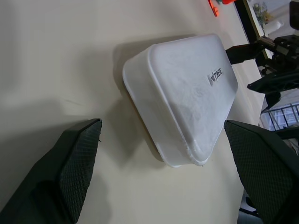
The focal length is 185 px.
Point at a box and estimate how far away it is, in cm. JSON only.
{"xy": [182, 93], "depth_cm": 11.2}
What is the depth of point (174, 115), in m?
0.106
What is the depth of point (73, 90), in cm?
10.3
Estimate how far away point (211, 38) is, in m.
0.198
